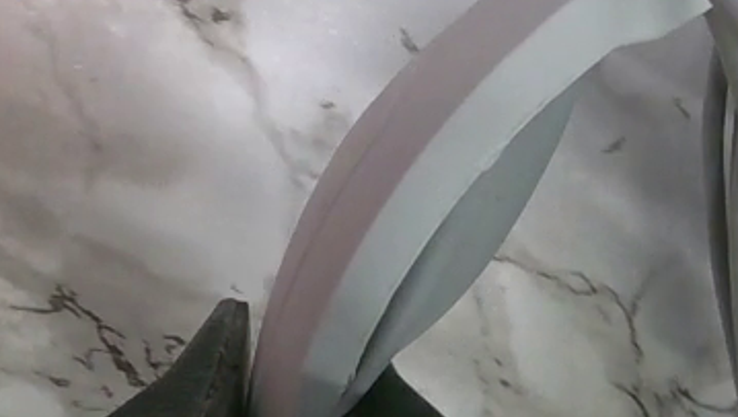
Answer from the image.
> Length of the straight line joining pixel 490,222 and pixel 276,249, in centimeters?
9.3 cm
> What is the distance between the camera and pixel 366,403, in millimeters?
99 mm
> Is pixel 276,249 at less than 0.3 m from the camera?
yes
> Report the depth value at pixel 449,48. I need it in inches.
4.0 in
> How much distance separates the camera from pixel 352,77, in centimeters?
19.0 cm
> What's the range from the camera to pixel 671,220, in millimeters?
217 mm
